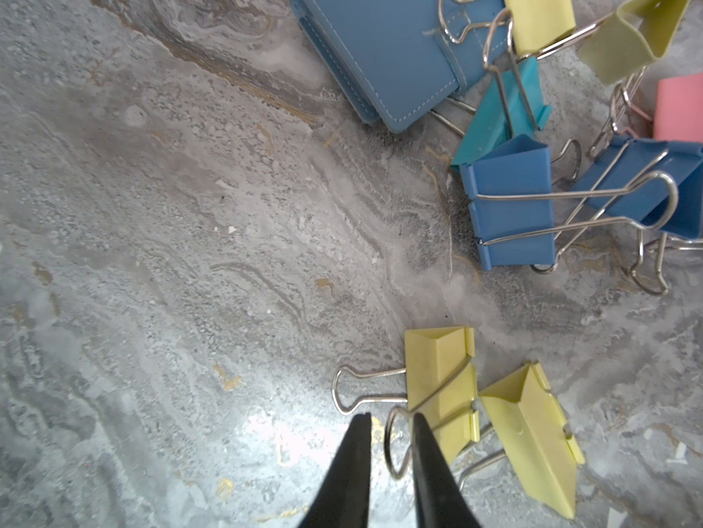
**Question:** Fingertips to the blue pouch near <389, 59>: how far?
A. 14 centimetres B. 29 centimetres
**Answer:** A. 14 centimetres

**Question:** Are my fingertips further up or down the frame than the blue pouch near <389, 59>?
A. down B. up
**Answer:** A. down

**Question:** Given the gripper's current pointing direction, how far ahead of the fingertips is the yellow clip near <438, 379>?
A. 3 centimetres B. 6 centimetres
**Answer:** A. 3 centimetres

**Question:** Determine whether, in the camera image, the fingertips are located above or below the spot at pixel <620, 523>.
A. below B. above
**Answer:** B. above

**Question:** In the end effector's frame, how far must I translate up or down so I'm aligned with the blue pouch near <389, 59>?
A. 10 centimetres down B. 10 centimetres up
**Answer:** B. 10 centimetres up

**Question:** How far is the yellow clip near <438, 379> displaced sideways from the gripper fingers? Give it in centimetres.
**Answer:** 2 centimetres to the right

